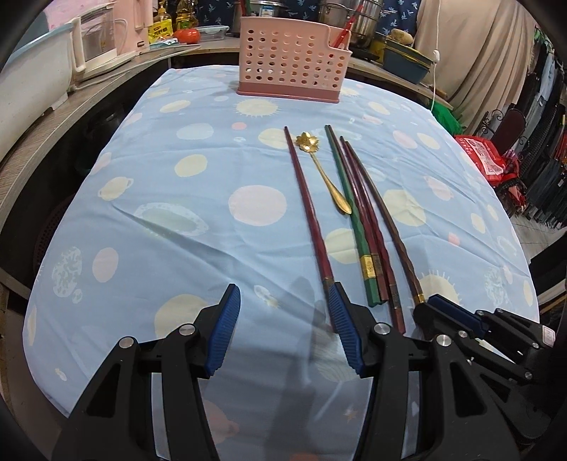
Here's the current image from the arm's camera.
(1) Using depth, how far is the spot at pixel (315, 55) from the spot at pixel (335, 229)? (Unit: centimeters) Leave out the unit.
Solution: 29.1
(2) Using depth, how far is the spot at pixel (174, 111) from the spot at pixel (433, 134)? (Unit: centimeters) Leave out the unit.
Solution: 49.4
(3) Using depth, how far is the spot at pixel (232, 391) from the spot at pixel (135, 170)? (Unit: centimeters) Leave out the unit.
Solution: 22.7
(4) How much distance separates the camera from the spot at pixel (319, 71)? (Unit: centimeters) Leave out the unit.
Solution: 29.0
